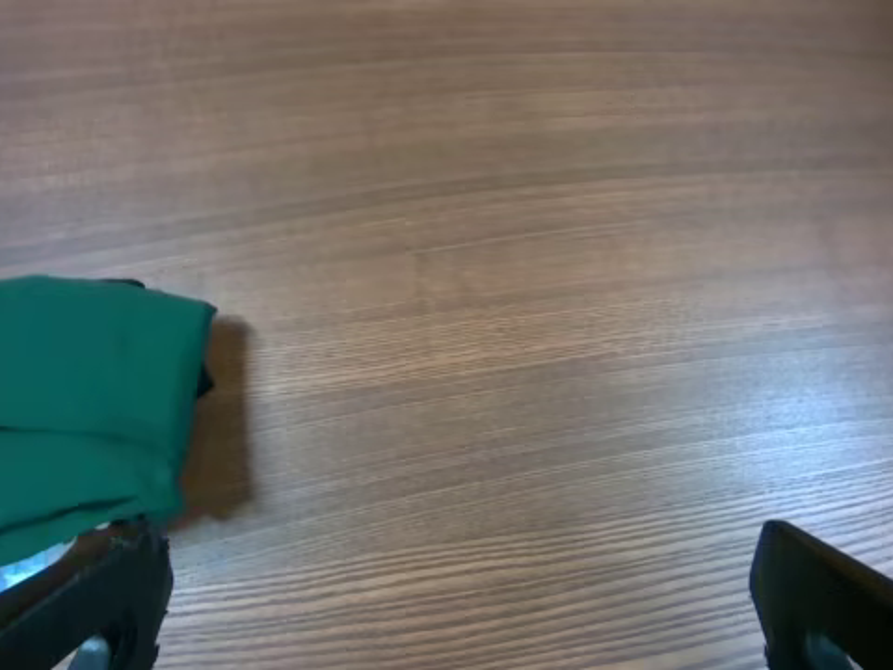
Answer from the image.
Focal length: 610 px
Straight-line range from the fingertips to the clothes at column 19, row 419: 32.9 centimeters.
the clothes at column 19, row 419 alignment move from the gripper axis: Left: 24.0 centimeters, down: 10.9 centimeters.
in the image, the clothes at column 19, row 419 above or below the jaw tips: Above.
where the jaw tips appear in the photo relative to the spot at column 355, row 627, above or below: Above.
